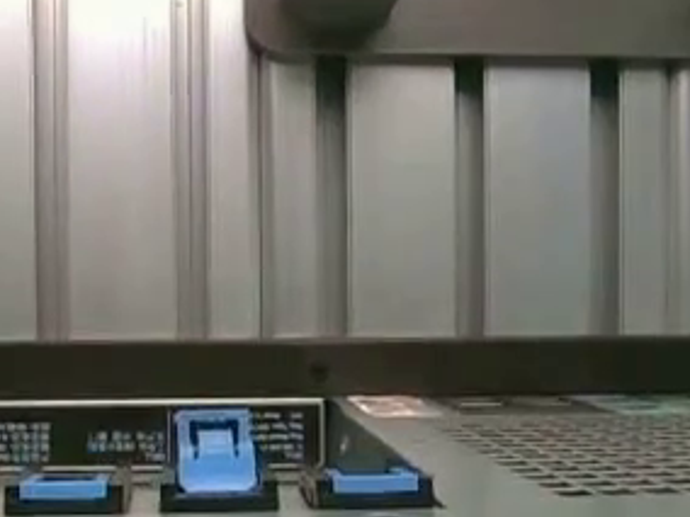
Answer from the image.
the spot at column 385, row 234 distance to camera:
28 centimeters
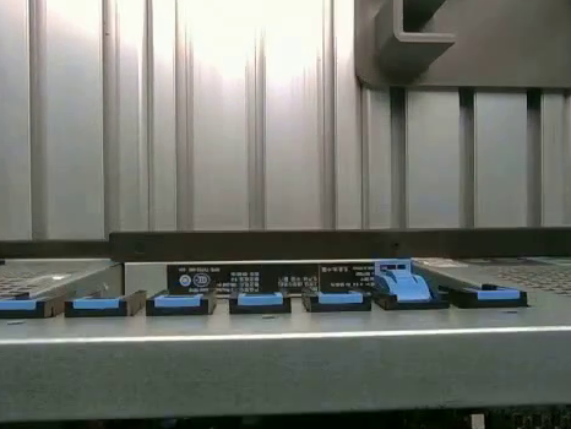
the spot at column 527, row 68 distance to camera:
27 centimeters
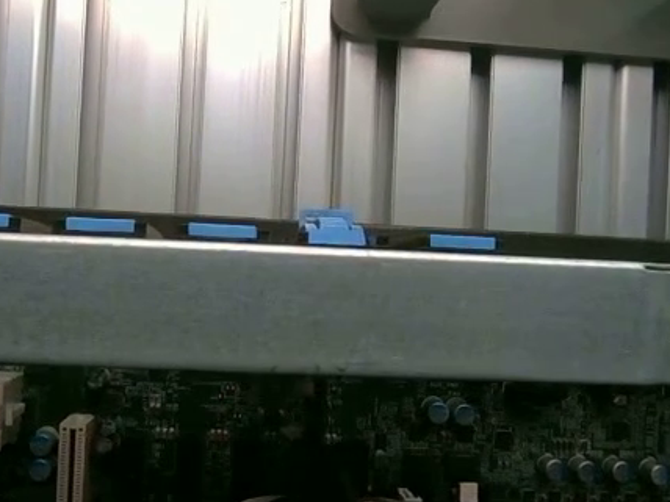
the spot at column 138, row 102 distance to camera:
24 centimeters
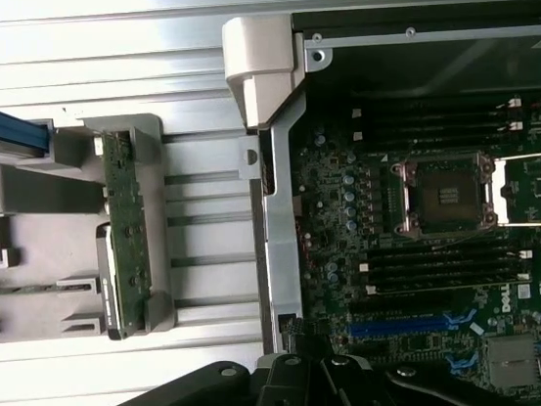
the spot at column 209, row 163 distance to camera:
37 centimeters
